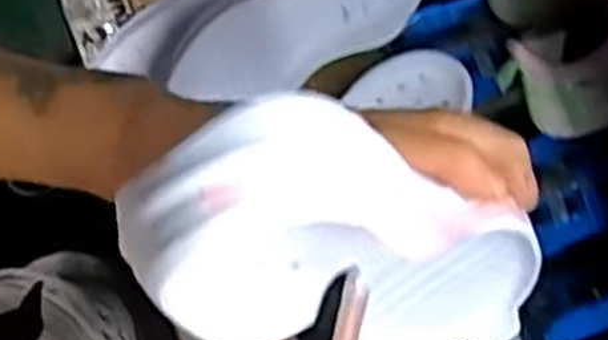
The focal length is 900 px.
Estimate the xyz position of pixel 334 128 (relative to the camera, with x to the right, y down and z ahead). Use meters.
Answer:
(0.009, -0.012, 0.258)

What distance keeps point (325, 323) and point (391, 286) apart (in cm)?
6.6

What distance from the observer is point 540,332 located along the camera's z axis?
710mm

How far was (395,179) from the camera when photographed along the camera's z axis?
0.27 metres

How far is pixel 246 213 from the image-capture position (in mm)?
232

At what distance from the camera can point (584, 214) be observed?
0.74 metres

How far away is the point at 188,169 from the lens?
0.24m

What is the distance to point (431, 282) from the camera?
0.40 meters

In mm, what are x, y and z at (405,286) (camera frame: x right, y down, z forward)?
(44, 50, 392)

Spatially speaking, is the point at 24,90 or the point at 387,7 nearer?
the point at 24,90

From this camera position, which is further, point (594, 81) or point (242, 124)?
point (594, 81)

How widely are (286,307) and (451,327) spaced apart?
0.465ft

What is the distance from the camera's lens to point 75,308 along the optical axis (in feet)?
2.32

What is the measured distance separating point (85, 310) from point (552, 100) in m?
0.41

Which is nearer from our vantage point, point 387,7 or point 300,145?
point 300,145

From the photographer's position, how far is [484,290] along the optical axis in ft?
1.36

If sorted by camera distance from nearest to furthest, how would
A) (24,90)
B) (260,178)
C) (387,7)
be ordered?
1. (260,178)
2. (24,90)
3. (387,7)

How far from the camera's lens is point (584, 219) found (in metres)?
0.74

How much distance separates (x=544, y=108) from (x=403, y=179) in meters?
0.49

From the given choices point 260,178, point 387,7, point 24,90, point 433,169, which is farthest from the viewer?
point 387,7

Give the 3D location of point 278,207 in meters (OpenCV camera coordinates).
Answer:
(-0.007, 0.010, 0.235)

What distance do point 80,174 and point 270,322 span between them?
0.426 feet

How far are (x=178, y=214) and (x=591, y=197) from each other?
1.863 ft
